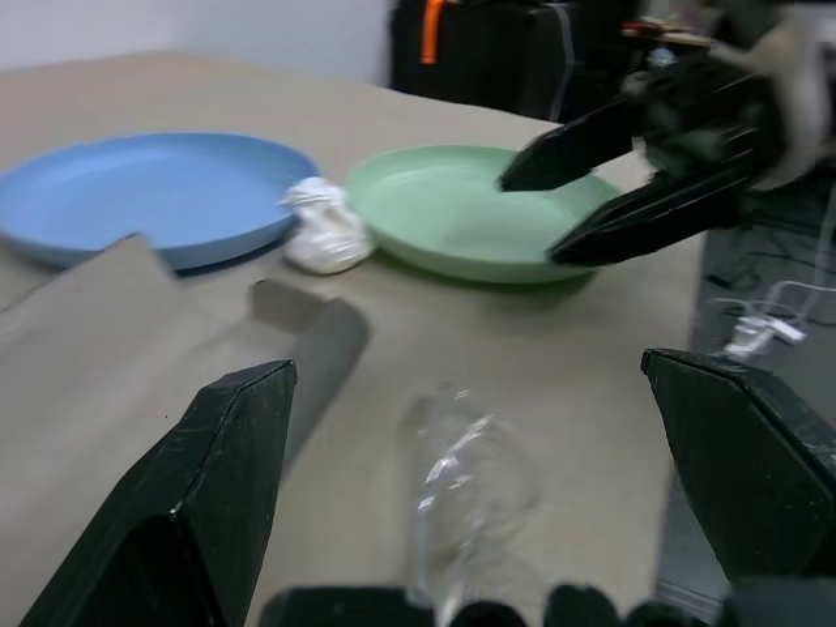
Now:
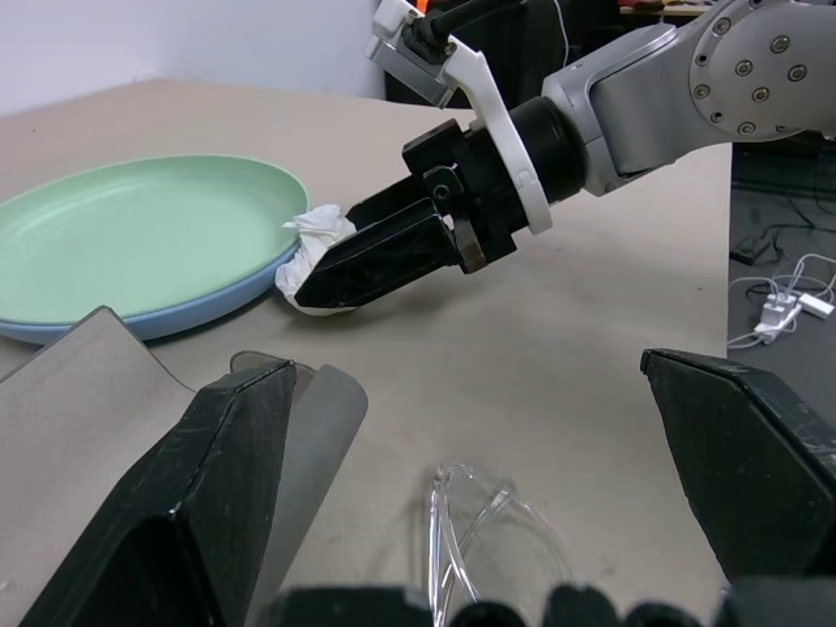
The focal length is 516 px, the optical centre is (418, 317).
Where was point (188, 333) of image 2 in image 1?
[203, 272]
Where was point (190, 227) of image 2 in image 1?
[204, 183]
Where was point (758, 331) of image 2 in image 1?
[729, 350]
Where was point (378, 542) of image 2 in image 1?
[372, 451]
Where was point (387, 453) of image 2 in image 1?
[382, 383]
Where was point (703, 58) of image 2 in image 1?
moved
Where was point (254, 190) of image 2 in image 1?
[266, 155]
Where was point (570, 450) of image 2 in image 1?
[545, 393]
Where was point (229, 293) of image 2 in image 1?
[244, 237]
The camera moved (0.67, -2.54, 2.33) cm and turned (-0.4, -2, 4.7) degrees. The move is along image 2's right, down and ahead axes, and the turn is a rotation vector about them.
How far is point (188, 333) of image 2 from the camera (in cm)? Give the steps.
Match in image 1: (203, 272)
Lens distortion: small
With the camera's turn undone = (203, 272) rotated by (0.4, 2, -4.7) degrees = (221, 286)
Disparity in y = 286 - 333 = -47 px
Pixels from centre = 286 - 317 = -31 px
Depth = (focal length * move down - pixels from centre * move ahead) / disparity = (516 * (-2.54) - (-31) * 2.33) / (-47) = (-1310.64 - (-72.23)) / (-47) = -1238.41 / (-47) = 26.3 cm
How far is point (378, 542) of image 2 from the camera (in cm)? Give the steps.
Match in image 1: (372, 451)
Lens distortion: small
With the camera's turn undone = (372, 451) rotated by (0.4, 2, -4.7) degrees = (401, 449)
Disparity in y = 449 - 542 = -93 px
Pixels from centre = 449 - 317 = 132 px
Depth = (focal length * move down - pixels from centre * move ahead) / disparity = (516 * (-2.54) - 132 * 2.33) / (-93) = (-1310.64 - 307.56) / (-93) = -1618.2 / (-93) = 17.4 cm
